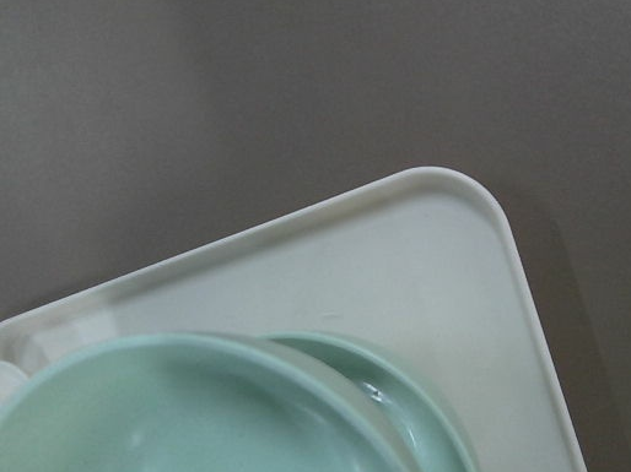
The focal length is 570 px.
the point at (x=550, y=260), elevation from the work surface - 0 in
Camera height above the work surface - 9 in
